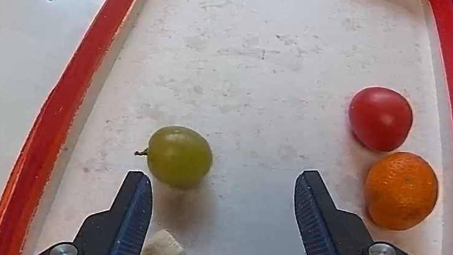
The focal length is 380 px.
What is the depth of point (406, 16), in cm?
25.0
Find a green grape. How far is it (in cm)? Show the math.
Position in the image: (178, 152)
Endpoints: (153, 133), (202, 178)
Apparent size = sqrt((202 - 153)^2 + (178 - 133)^2) = 67 px
Physical size ≈ 2.8 cm
Depth = focal length * physical size / apparent size = 380 * 2.8 / 67 = 15.9 cm
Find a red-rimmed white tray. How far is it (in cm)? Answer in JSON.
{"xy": [246, 23], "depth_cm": 22.3}
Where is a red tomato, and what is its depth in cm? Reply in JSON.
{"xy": [381, 116], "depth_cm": 17.0}
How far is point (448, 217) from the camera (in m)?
0.166
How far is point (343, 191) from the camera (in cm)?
17.2
